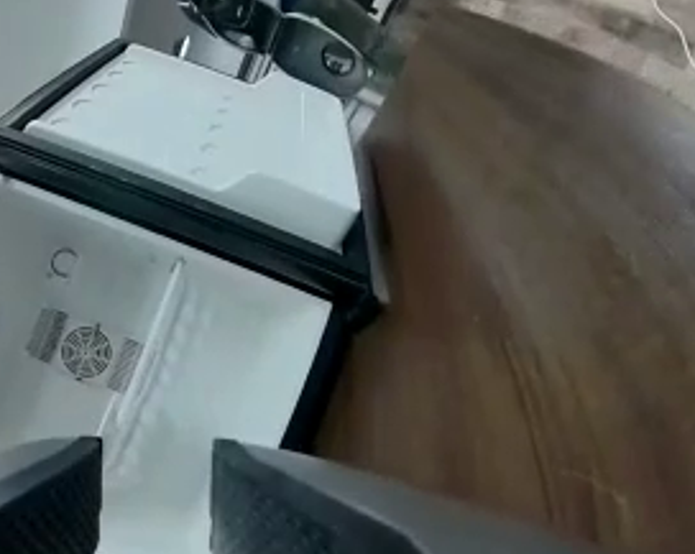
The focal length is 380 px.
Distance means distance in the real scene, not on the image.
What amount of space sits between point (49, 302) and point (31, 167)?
10.48 inches

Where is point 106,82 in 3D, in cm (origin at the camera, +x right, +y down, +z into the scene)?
(-30.5, -27.5, 41.8)

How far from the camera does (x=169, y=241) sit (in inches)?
14.91

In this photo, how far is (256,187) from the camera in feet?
1.228

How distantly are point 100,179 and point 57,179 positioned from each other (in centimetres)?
5.4

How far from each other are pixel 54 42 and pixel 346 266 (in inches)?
147.27

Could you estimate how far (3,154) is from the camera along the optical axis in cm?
27.5

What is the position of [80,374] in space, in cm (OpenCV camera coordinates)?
(-38.9, 15.9, 48.1)

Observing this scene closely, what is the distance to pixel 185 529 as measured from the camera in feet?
1.351

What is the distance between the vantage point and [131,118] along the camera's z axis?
0.380 meters

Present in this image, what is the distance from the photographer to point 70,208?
1.110 feet

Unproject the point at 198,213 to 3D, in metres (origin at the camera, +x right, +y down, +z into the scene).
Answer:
(-0.138, -0.062, 0.349)

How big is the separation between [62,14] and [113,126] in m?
3.418

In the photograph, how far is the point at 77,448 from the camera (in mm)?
75

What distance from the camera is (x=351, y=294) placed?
0.455 m

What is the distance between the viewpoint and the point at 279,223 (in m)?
0.400

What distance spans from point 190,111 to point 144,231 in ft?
0.608
